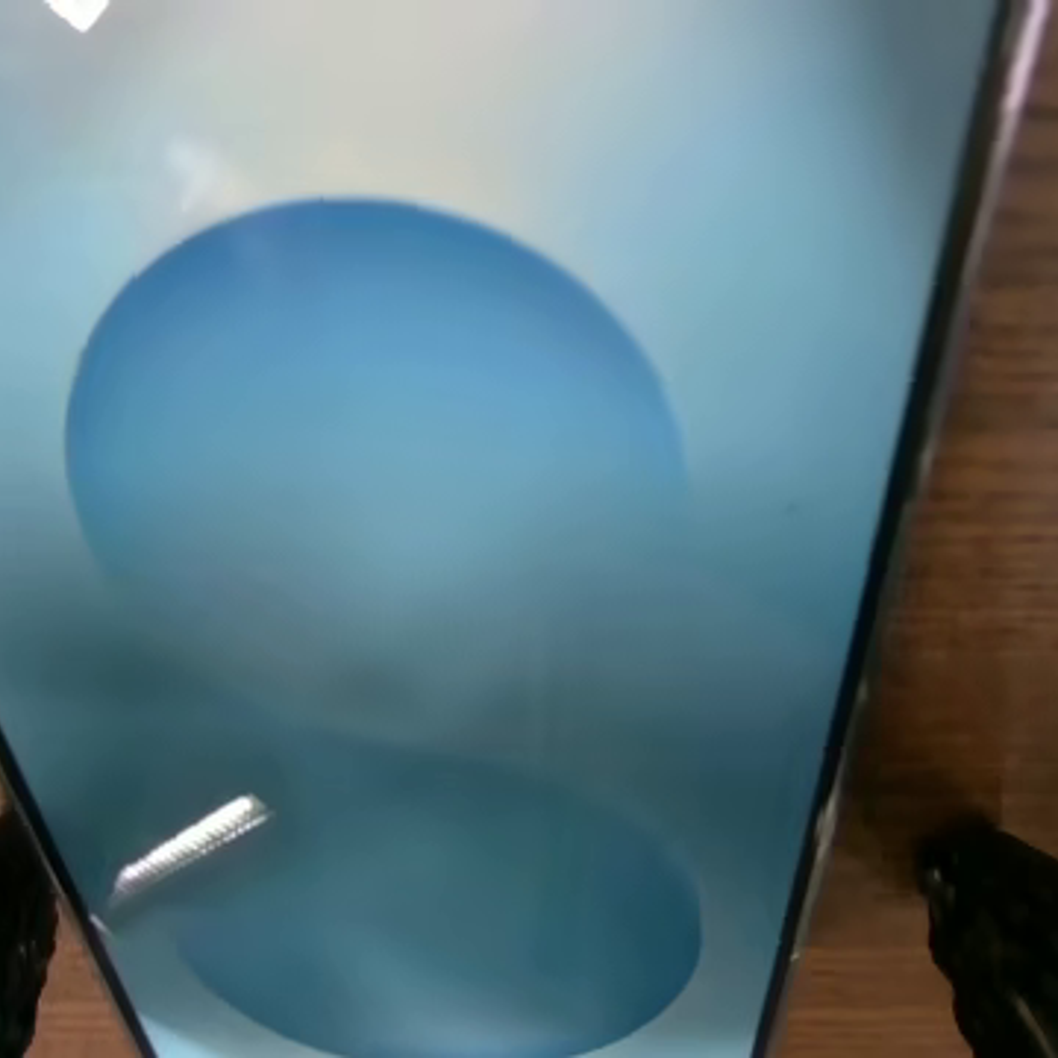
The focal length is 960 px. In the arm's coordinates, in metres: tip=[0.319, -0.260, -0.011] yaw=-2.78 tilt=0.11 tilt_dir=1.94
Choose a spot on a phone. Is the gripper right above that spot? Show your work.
Phone: pixel (371, 327)
Going straight down, the gripper lands at: (503, 869)
Gap right in the image ≈ -0.009 m
Gap up in the image ≈ 0.059 m
Image right, in the arm's axes = (cos(yaw), sin(yaw)) = (cos(-2.78), sin(-2.78)) = (-0.935, -0.354)
Image up, in the arm's axes = (-sin(yaw), cos(yaw)) = (0.354, -0.935)
Move = gap right × image right + gap up × image up = -0.009 × (-0.935, -0.354) + 0.059 × (0.354, -0.935) = (0.029, -0.052) m
New position = tip + move = (0.319, -0.260) + (0.029, -0.052) = (0.348, -0.312) m
Length of the move = √(0.029² + (-0.052)²) = 0.060 m
Lined up (within 0.02 m)? 0.060 ≥ 0.02, so no
